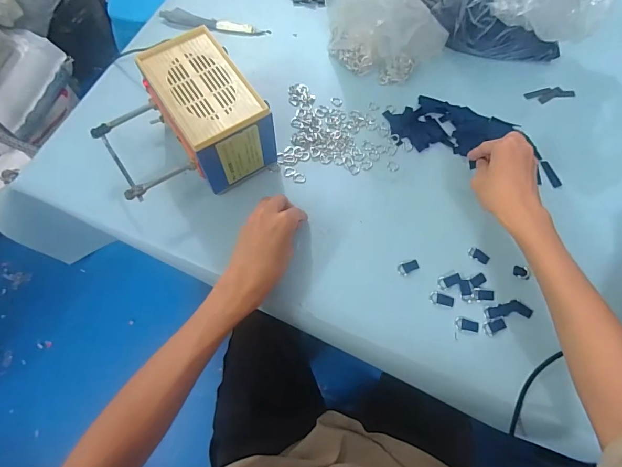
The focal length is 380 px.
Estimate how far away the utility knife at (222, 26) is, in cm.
70.0
